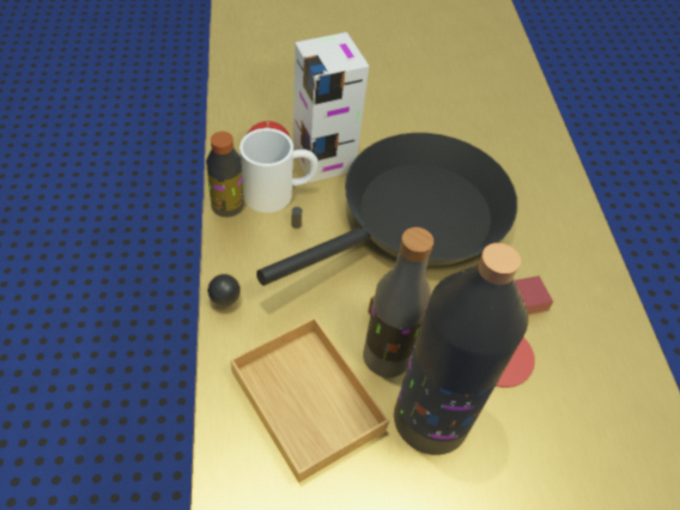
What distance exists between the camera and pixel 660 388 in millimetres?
855

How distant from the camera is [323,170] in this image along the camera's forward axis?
3.311ft

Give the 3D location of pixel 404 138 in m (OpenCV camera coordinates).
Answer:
(0.095, -0.175, 1.032)

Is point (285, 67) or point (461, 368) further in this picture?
point (285, 67)

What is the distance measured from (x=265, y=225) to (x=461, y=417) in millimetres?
404

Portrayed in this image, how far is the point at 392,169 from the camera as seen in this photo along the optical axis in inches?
41.03

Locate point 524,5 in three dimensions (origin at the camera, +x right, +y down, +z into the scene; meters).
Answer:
(0.651, -0.883, 2.464)

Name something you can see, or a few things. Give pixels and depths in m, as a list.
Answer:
- box [328,103]: 0.908 m
- pan [422,196]: 1.012 m
- mug [271,180]: 0.925 m
- bottle [461,352]: 0.600 m

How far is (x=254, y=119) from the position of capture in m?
1.095

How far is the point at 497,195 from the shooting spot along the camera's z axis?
3.280ft

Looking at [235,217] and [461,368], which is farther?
[235,217]

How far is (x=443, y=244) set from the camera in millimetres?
960

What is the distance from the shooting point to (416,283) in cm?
70.1

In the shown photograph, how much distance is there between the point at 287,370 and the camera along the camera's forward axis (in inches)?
32.44

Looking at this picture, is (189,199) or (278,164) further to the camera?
(189,199)

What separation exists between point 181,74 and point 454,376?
1736mm

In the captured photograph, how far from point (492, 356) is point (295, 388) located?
29.0 centimetres

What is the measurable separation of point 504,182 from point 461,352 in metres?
0.455
